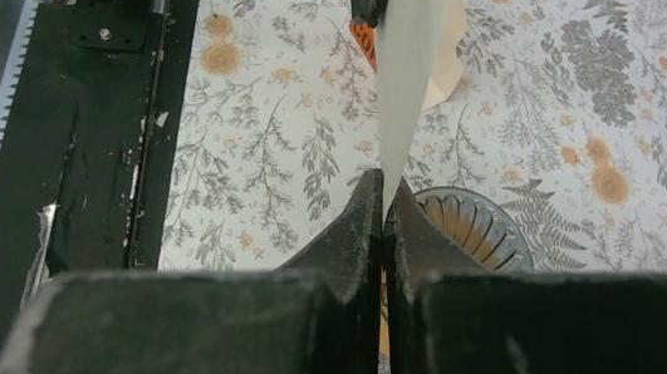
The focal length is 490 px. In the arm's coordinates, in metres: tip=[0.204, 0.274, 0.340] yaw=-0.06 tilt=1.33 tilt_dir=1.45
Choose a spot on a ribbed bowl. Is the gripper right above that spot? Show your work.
Ribbed bowl: at (471, 219)
Going straight down, the gripper lands at: (295, 298)
Gap right in the image ≈ 0.107 m
Gap up in the image ≈ 0.038 m
Image right, in the arm's axes = (cos(yaw), sin(yaw)) = (cos(-0.06), sin(-0.06)) = (0.998, -0.060)
Image up, in the arm's axes = (-sin(yaw), cos(yaw)) = (0.060, 0.998)
Move = gap right × image right + gap up × image up = 0.107 × (0.998, -0.060) + 0.038 × (0.060, 0.998) = (0.109, 0.032) m
Target = tip + move = (0.204, 0.274) + (0.109, 0.032) = (0.313, 0.306) m
Distance to move = √(0.109² + 0.032²) = 0.114 m
Lined up (within 0.02 m)? 0.114 ≥ 0.02, so no
